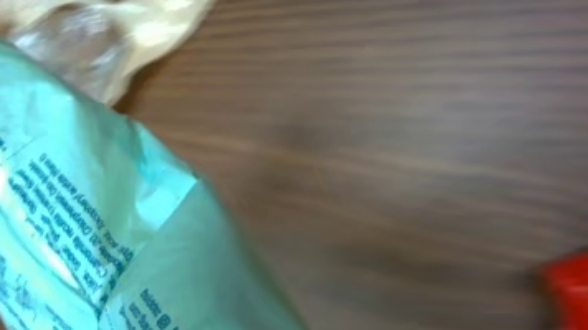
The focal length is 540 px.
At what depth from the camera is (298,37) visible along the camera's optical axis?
1.063ft

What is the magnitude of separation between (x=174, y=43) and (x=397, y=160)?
5.91 inches

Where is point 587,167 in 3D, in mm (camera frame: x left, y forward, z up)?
(-141, 290, -2)

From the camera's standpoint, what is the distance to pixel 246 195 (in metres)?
0.33

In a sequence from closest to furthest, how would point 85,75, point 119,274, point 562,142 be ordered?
point 119,274 < point 562,142 < point 85,75

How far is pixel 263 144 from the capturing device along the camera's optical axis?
1.068ft

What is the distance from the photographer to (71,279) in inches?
3.21

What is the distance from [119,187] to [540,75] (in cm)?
26.4

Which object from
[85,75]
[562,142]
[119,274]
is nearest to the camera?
[119,274]

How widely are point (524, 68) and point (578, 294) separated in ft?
0.37

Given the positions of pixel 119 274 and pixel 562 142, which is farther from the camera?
pixel 562 142

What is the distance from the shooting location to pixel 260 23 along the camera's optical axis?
32.9 cm

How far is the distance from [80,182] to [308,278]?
0.24 meters

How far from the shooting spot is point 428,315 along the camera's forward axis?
0.993 feet

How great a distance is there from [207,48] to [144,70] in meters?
0.04

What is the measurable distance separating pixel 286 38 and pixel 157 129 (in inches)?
3.91

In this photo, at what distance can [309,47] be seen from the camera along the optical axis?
322 millimetres

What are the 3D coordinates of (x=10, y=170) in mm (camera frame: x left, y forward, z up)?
(49, 87, -1)

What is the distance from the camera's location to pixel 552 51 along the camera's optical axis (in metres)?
0.30

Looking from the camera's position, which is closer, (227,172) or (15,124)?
(15,124)

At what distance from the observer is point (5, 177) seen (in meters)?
0.09

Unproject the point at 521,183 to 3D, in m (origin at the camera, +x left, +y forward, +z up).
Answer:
(-0.114, 0.296, -0.010)
